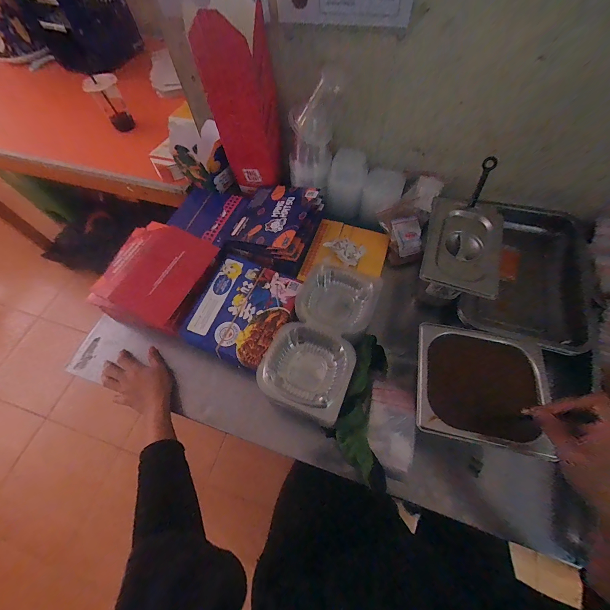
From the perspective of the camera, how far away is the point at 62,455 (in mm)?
1226

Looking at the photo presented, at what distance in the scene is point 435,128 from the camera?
0.551 metres

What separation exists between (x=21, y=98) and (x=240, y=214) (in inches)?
49.92

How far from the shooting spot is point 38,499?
3.803ft

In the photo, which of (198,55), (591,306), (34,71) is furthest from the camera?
(34,71)

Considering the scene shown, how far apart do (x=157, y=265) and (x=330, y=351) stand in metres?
0.344

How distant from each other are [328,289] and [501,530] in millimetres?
444

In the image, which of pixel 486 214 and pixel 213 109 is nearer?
pixel 486 214

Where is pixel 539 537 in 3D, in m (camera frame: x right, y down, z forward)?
(0.335, 0.332, 0.407)

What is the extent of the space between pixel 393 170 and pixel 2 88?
156.3 centimetres

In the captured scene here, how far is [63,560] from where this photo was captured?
108.1 centimetres

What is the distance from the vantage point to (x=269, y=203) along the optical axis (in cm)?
62.4

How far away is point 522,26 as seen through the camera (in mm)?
418

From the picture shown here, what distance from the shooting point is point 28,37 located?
1.030 meters

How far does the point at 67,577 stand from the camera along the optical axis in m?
1.055

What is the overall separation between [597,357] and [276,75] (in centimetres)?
74.7

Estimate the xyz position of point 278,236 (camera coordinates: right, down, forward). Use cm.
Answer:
(-5.3, -13.5, 55.9)

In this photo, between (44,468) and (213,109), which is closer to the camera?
(213,109)

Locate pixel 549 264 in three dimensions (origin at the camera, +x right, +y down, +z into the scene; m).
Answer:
(0.489, -0.082, 0.570)

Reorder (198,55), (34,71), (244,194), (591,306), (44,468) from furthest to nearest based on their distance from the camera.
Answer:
(44,468) → (34,71) → (244,194) → (591,306) → (198,55)

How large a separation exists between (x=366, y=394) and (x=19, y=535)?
61.59 inches

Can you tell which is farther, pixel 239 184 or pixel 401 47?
pixel 239 184

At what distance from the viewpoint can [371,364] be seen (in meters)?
0.489
